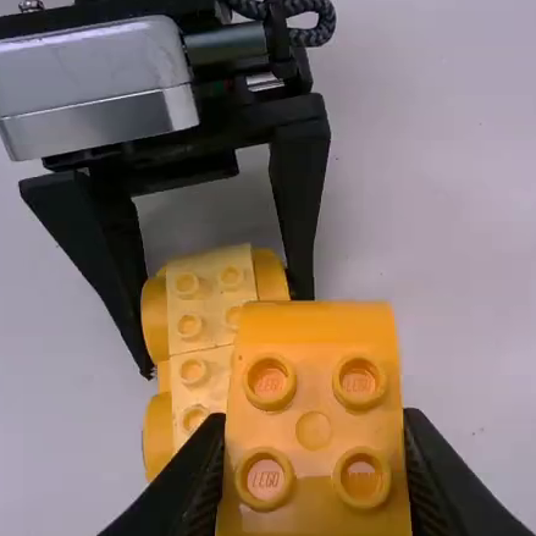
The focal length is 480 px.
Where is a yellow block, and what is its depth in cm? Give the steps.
Pixel: (314, 465)
Opposite edges: (226, 426), (402, 426)
Size in the image = 402 - 226 = 176 px
Actual size ≈ 3.1 cm
Distance from the camera = focal length × actual size / size in the image = 480 × 3.1 / 176 = 8.5 cm
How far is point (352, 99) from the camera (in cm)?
27.5
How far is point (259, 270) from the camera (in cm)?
17.5
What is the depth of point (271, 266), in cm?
17.6
